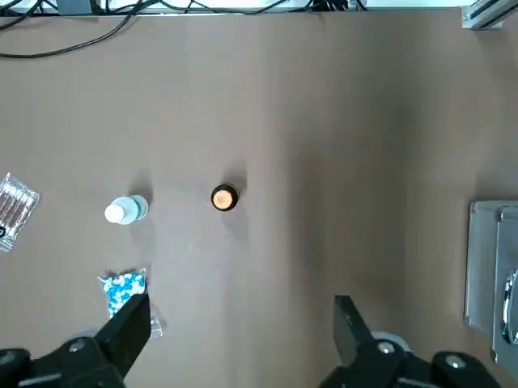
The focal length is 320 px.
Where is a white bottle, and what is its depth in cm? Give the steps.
Position in the image: (130, 209)
Endpoints: (124, 197), (129, 224)
Size in the image = √((129 − 124)² + (224 − 197)²) = 27 px
Actual size ≈ 4.5 cm
Depth = focal length × actual size ÷ size in the image = 320 × 4.5 ÷ 27 = 53.3 cm
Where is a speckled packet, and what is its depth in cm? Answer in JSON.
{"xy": [121, 286], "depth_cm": 58.1}
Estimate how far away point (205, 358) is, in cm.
60.7
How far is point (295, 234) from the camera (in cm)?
59.8
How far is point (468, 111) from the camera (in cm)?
59.4
